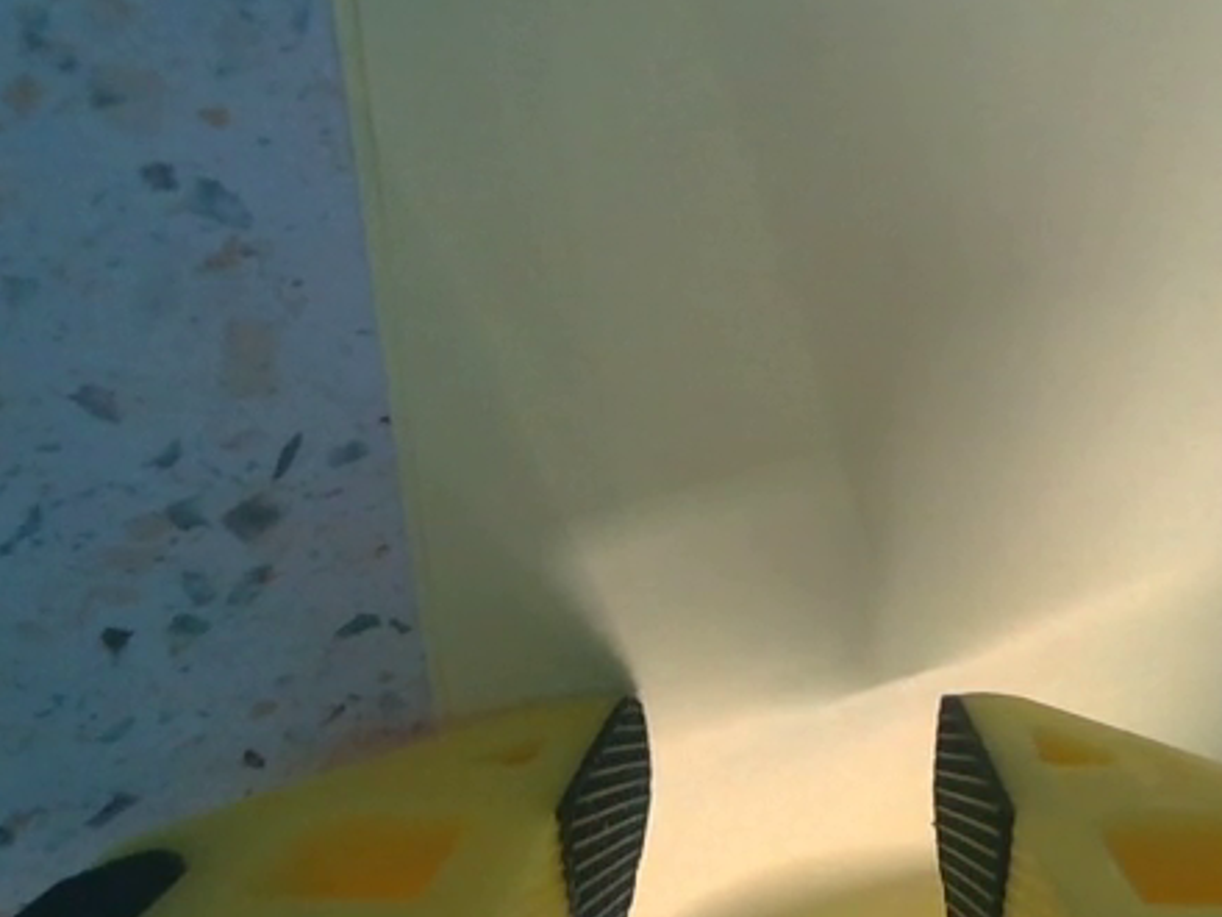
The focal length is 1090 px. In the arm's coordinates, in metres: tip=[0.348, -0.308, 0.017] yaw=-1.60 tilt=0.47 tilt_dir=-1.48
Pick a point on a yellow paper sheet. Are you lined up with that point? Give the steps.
Yellow paper sheet: pixel (915, 257)
Going straight down, the gripper lands at: (757, 703)
Offset right in the picture ≈ 0.014 m
Offset up in the picture ≈ 0.040 m
Picture right, in the arm's axes = (cos(yaw), sin(yaw)) = (cos(-1.60), sin(-1.60)) = (-0.029, -1.000)
Picture up, in the arm's axes = (-sin(yaw), cos(yaw)) = (1.000, -0.029)
Move = offset right · picture right + offset up · picture up = 0.014 · (-0.029, -1.000) + 0.040 · (1.000, -0.029) = (0.040, -0.015) m
Target = tip + move = (0.348, -0.308) + (0.040, -0.015) = (0.388, -0.323) m
Length of the move = √(0.040² + (-0.015)²) = 0.043 m
Lined up (within 0.02 m)? 0.043 ≥ 0.02, so no
